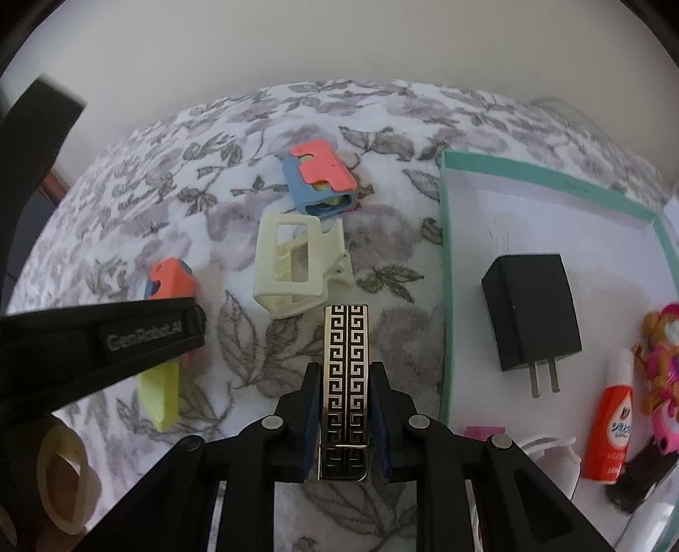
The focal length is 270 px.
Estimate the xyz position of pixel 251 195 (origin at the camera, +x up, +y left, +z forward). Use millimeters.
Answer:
(64, 68, 201)

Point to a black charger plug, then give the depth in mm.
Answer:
(532, 313), 97 mm

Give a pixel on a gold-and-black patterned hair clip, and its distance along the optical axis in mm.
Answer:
(345, 377), 103 mm

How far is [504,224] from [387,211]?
0.08m

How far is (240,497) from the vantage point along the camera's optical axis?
4.1 cm

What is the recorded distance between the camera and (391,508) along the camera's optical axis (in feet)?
0.29

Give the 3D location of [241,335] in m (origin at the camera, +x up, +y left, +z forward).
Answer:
(-0.033, 0.055, 0.144)

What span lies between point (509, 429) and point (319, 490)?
0.10m

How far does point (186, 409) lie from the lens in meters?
0.12

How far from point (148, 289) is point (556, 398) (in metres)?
0.25

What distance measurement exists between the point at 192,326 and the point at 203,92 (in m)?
0.53

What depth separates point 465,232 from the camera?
15.3cm

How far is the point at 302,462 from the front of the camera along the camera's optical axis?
6.0 centimetres

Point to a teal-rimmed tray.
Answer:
[446,271]

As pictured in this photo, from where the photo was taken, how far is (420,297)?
0.14 meters

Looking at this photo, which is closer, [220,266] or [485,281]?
[485,281]

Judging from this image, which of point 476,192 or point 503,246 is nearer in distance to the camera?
point 503,246

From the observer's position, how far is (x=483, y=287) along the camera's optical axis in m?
0.13

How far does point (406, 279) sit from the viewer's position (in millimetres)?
147

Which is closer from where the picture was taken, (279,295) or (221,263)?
(279,295)

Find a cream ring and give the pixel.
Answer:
[64, 479]

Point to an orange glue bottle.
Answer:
(612,430)
